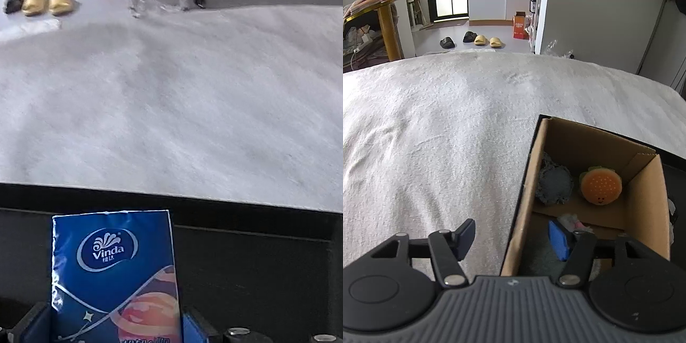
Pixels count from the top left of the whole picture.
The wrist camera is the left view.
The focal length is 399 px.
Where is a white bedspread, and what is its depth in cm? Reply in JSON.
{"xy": [159, 105], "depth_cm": 39.9}
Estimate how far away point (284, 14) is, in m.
0.471
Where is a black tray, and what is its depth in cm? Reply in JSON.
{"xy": [337, 270], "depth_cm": 22.1}
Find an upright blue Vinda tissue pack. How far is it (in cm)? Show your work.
Position in the image: (114, 291)
Opposite edges: (50, 297), (177, 292)
Size in the image = sqrt((177 - 50)^2 + (297 - 292)^2) = 127 px
True size ≈ 4.5 cm
Depth = focal length * true size / size in the image = 399 * 4.5 / 127 = 14.1 cm
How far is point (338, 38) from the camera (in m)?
0.413
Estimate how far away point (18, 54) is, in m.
0.540
